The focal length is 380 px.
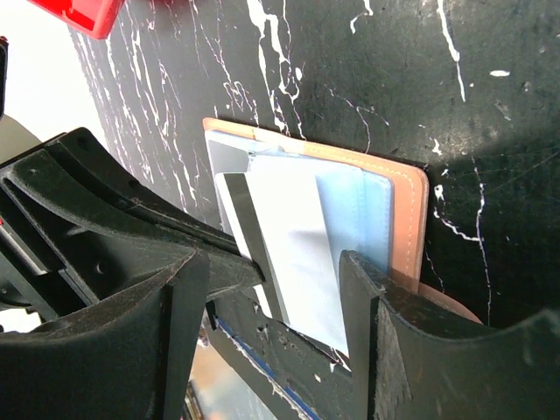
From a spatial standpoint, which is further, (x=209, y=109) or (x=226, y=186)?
(x=209, y=109)

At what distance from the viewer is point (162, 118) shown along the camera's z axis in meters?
0.326

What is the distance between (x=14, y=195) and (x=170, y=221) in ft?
0.218

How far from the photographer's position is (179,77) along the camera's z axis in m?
0.259

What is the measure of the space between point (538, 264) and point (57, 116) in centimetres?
71.6

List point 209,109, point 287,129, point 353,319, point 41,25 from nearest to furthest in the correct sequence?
1. point 353,319
2. point 287,129
3. point 209,109
4. point 41,25

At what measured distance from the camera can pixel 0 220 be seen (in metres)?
0.167

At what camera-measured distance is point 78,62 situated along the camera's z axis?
63.4cm

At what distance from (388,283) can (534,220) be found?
0.128ft

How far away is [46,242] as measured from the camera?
0.176 meters

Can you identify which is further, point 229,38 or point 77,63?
point 77,63

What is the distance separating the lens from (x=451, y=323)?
7.3cm

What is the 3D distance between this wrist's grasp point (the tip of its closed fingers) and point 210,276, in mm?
54

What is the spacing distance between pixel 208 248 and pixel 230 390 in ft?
1.139

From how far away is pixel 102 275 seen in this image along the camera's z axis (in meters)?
0.187

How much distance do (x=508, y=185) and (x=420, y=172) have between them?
0.085 ft

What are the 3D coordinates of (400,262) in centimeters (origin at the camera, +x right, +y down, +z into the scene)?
(4.1, 1.8, 12.9)

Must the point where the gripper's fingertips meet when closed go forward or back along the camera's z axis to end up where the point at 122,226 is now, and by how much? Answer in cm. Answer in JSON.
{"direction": "forward", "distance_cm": 3.0}

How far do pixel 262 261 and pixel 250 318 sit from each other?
143 mm

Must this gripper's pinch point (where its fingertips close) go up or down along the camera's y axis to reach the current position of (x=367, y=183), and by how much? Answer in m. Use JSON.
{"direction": "up", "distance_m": 0.028}

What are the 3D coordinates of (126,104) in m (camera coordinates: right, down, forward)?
(-0.170, -0.117, 0.425)

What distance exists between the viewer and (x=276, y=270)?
7.08 inches

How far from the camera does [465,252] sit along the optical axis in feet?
0.356

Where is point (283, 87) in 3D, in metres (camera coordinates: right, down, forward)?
(0.001, -0.052, 0.160)

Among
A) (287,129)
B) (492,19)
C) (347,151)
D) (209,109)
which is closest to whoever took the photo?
(492,19)

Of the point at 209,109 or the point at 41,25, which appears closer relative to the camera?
the point at 209,109

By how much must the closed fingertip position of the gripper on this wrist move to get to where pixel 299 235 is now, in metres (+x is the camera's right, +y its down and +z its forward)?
(0.011, -0.008, 0.012)
